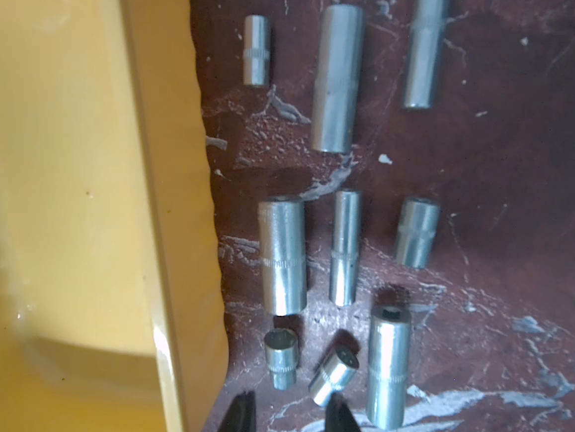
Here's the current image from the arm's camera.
The estimated depth of pixel (122,331) from the camera is 18.9cm.
The estimated depth of pixel (67,9) from the camera is 15.8cm.
The estimated depth of pixel (502,360) from the camera is 14.4cm.
